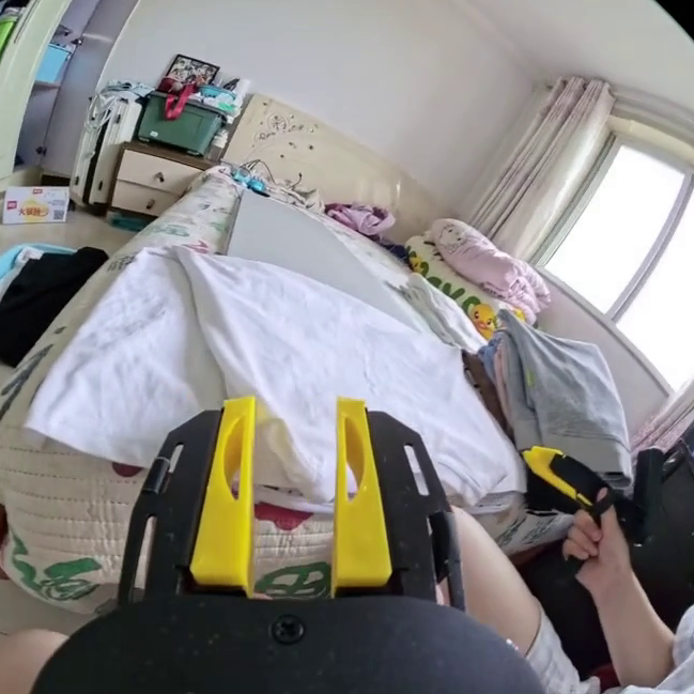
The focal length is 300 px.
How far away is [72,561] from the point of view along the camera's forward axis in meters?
0.114

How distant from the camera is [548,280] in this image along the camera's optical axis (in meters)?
2.066

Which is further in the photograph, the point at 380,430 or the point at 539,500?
the point at 539,500

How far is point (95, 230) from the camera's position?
1364 millimetres

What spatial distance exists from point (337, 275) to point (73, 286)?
0.651 metres

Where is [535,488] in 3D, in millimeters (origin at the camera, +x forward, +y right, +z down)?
(496, 385, 257)

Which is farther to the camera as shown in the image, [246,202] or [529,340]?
[246,202]

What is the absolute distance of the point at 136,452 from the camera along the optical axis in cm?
14.7

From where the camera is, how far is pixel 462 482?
1.133ft

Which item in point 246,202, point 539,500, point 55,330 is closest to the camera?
point 55,330

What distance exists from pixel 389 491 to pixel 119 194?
7.265 ft

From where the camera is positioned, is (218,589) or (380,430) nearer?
(218,589)

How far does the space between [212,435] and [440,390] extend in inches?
17.23

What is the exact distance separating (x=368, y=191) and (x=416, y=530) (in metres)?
2.841

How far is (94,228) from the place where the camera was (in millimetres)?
1376

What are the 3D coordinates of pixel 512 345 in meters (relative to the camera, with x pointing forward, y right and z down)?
(0.713, 0.420, -0.015)

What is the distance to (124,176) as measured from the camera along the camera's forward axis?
1.381 m

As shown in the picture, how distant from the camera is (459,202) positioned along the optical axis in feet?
9.488

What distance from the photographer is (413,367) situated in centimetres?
48.7

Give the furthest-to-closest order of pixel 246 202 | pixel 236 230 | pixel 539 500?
pixel 246 202
pixel 236 230
pixel 539 500

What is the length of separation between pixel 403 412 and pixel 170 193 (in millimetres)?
1970

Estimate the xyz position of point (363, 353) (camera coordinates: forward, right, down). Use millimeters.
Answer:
(422, 23, 8)

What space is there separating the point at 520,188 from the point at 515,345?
90.01 inches
